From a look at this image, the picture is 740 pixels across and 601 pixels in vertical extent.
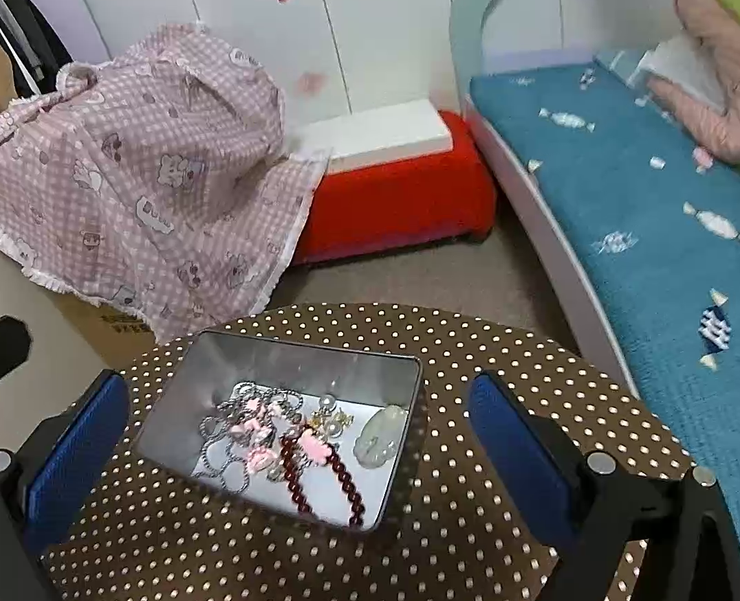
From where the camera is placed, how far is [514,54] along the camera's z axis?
1.200 m

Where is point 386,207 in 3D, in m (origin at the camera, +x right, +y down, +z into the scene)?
(0.052, -0.269, 1.226)

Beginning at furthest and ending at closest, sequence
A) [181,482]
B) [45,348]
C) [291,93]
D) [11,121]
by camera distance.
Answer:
[291,93], [45,348], [11,121], [181,482]

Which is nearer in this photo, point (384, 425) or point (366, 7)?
point (384, 425)

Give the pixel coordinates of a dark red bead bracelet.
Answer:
(342, 477)

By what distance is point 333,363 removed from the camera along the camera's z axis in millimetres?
243

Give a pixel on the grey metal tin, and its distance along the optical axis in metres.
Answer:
(168,413), 0.225 metres

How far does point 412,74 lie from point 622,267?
960mm

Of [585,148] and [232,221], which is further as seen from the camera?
[232,221]

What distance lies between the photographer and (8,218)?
670mm

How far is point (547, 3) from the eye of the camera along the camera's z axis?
1.063 m

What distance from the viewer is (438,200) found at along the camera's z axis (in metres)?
1.223

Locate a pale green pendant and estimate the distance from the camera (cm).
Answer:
(379, 431), 25.9 cm

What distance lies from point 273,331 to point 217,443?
4.08 inches

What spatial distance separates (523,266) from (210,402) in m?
1.174

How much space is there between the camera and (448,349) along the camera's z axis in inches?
11.78

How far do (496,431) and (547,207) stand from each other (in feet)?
2.786

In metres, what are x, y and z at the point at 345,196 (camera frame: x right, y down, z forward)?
(-0.066, -0.296, 1.183)

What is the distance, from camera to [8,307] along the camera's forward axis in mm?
757

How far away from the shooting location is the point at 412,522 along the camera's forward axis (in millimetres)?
223
